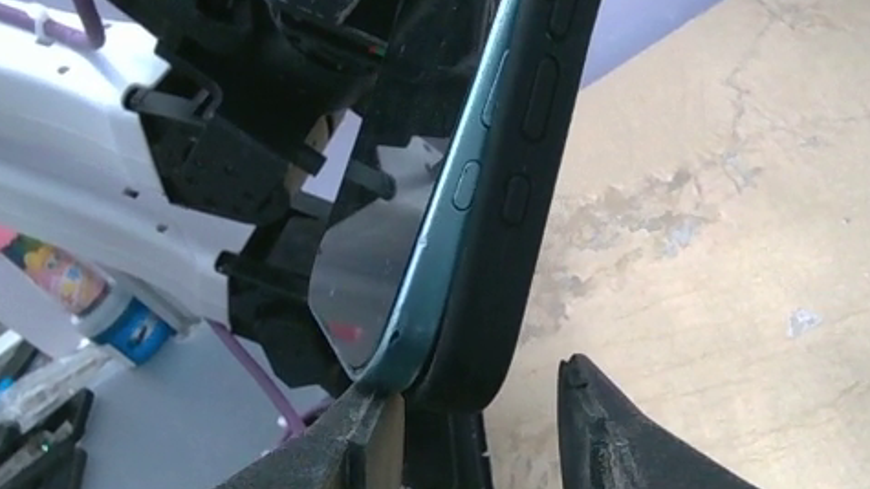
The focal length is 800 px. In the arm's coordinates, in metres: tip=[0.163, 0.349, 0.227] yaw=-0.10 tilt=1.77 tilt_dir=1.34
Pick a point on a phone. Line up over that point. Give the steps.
Phone: pixel (372, 273)
Going straight down, the gripper lands: below the image
Offset right in the image ≈ -0.004 m
Offset up in the image ≈ 0.003 m
Image right, in the arm's axes = (cos(yaw), sin(yaw)) = (cos(-0.10), sin(-0.10)) = (0.995, -0.100)
Image up, in the arm's axes = (-sin(yaw), cos(yaw)) = (0.100, 0.995)
Move = offset right * image right + offset up * image up = -0.004 * (0.995, -0.100) + 0.003 * (0.100, 0.995) = (-0.004, 0.003) m
Goal = tip + move = (0.163, 0.349) + (-0.004, 0.003) = (0.159, 0.352) m
Distance to move = sqrt((-0.004)^2 + 0.003^2) = 0.005 m
Lined up before moving (within 0.02 m)? 0.005 < 0.02, so yes
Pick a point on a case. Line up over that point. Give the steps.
Case: pixel (532, 185)
Going straight down, the gripper lands: below the image
Offset right in the image ≈ 0.030 m
Offset up in the image ≈ -0.004 m
Image right, in the arm's axes = (cos(yaw), sin(yaw)) = (cos(-0.10), sin(-0.10)) = (0.995, -0.100)
Image up, in the arm's axes = (-sin(yaw), cos(yaw)) = (0.100, 0.995)
Move = offset right * image right + offset up * image up = 0.030 * (0.995, -0.100) + (-0.004) * (0.100, 0.995) = (0.029, -0.007) m
Goal = tip + move = (0.163, 0.349) + (0.029, -0.007) = (0.192, 0.342) m
Distance to move = sqrt(0.029^2 + (-0.007)^2) = 0.030 m
Lined up before moving (within 0.02 m)? 0.030 >= 0.02, so no
